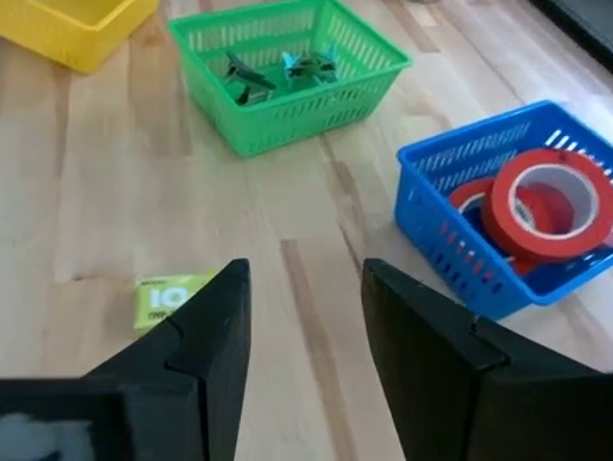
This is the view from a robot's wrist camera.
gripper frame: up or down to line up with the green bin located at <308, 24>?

up

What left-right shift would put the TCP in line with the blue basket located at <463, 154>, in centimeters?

right 11.8

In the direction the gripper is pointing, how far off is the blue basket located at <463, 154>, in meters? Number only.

0.207

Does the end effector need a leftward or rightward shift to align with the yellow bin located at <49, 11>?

left

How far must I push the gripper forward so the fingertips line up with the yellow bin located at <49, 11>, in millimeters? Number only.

262

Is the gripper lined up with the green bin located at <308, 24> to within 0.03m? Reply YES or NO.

NO

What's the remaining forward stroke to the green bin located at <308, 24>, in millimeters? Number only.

337

